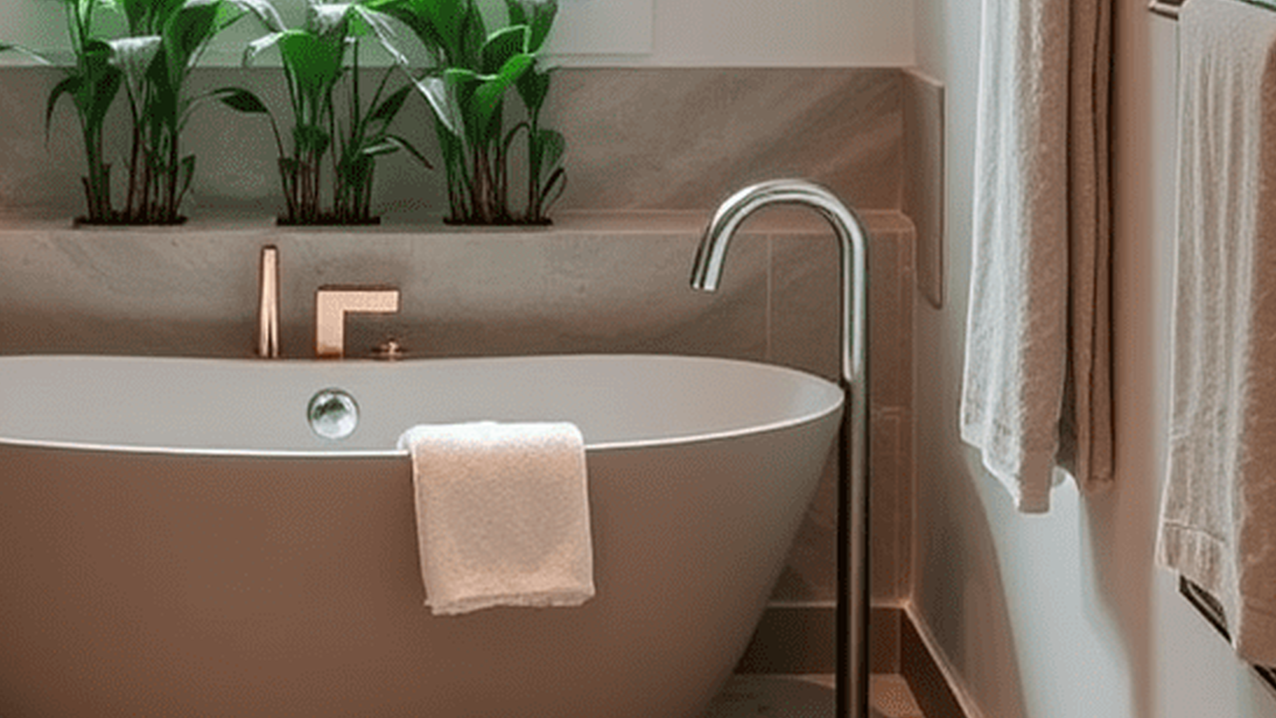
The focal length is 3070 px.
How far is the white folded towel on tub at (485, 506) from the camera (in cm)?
370.9
